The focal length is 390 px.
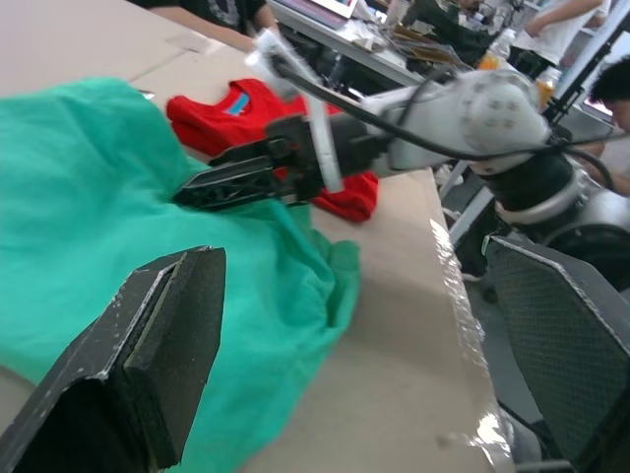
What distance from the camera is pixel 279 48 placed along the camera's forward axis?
0.215 meters

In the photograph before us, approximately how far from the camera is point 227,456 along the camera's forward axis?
158 millimetres

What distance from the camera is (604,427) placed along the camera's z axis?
0.060m

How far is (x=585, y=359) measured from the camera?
0.064 metres

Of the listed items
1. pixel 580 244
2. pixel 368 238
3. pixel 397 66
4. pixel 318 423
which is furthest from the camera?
pixel 397 66

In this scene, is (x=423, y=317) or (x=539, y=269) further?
(x=423, y=317)

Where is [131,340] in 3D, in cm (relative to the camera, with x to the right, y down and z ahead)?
(-2.9, 1.7, 6.0)

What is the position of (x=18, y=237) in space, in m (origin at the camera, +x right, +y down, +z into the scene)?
(-0.137, 0.002, 0.176)

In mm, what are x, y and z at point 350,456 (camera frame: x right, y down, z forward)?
(18, 113, 195)

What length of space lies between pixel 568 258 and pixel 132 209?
0.222m

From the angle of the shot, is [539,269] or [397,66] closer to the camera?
[539,269]

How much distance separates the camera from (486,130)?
248 millimetres

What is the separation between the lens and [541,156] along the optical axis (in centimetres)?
26.9

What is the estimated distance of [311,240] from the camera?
0.918ft

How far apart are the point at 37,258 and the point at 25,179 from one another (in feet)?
0.140

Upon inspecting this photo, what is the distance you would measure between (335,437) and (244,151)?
188mm

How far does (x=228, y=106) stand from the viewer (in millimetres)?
441

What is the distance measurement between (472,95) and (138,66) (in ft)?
1.256

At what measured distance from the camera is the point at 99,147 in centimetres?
23.2

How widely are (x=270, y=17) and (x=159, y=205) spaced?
992 millimetres

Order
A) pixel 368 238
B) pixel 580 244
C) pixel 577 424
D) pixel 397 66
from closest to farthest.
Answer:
pixel 577 424, pixel 580 244, pixel 368 238, pixel 397 66

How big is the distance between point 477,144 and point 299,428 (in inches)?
8.04
